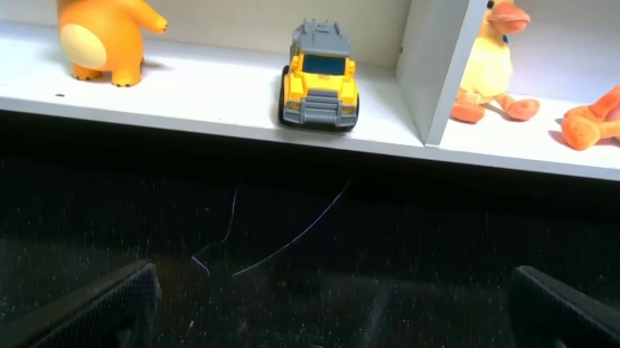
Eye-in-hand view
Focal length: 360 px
<question>Check: pixel 460,109 nearer than 73 centimetres to camera?
1: Yes
2: No</question>
<answer>1</answer>
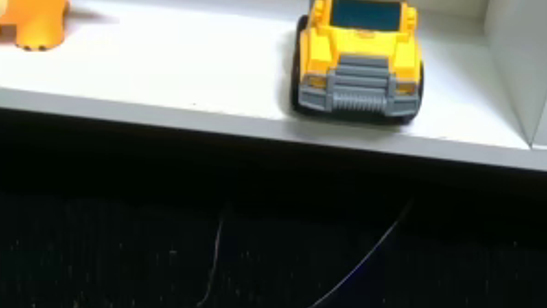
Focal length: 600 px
<question>Check: pixel 210,174 nearer than 20 centimetres to camera?
1: Yes
2: No</question>
<answer>2</answer>
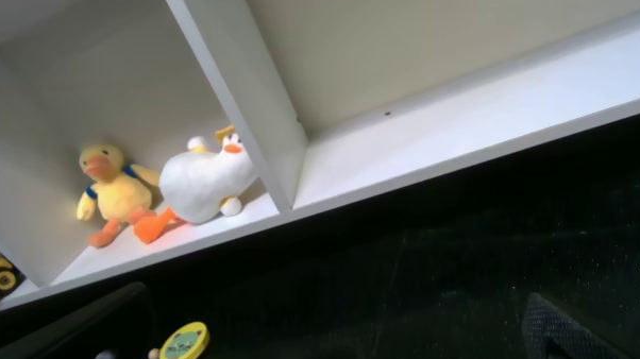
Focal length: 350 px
<question>Check: pixel 263,168 nearer than 70 centimetres to camera?
1: Yes
2: No</question>
<answer>1</answer>
